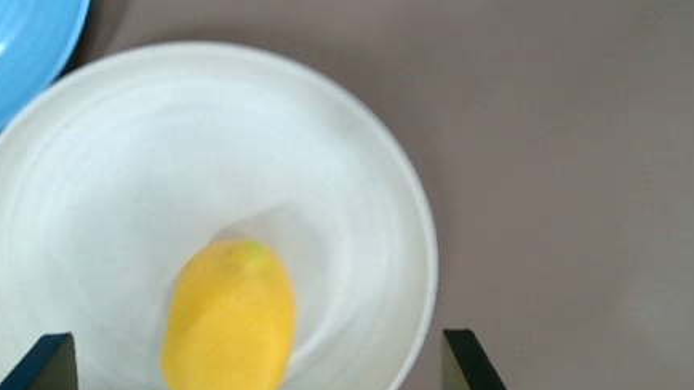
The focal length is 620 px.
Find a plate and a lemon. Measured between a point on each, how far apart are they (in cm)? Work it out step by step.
Plate: at (173, 146), depth ≈ 28.5 cm
Lemon: at (229, 333), depth ≈ 25.2 cm
Difference across the image ≈ 8.0 cm
Depth difference = 28.5 - 25.2 = 3.3 cm
Straight-line distance = sqrt(difference across the image^2 + depth difference^2) = sqrt(8.0^2 + 3.3^2) = 8.7 cm
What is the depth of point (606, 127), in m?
0.31
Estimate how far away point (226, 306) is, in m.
0.25
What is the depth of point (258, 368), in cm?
25.2
